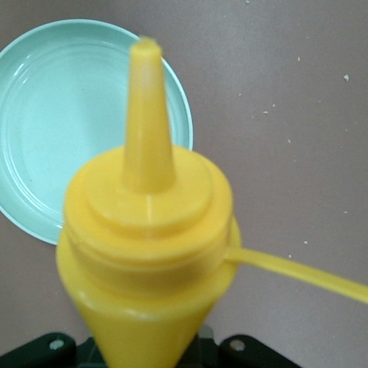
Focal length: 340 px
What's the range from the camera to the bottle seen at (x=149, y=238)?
In camera coordinates, the bottle seen at (x=149, y=238) has a depth of 7.9 centimetres.

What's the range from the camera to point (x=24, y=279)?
The picture puts point (x=24, y=279) at a depth of 33.7 centimetres.

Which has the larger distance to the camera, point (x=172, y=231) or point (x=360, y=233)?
Checking point (x=172, y=231) against point (x=360, y=233), the farther from the camera turns out to be point (x=360, y=233).

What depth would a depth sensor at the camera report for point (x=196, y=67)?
Looking through the camera, point (x=196, y=67) is about 31.0 centimetres away.

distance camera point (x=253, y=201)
Seen from the camera, point (x=253, y=201) lies at a depth of 32.0 centimetres.

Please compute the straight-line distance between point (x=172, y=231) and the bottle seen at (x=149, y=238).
The 3D distance between point (x=172, y=231) and the bottle seen at (x=149, y=238) comes to 0.6 centimetres.

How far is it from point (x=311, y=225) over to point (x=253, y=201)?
In the real scene, point (x=311, y=225) and point (x=253, y=201) are separated by 6.0 centimetres, point to point.

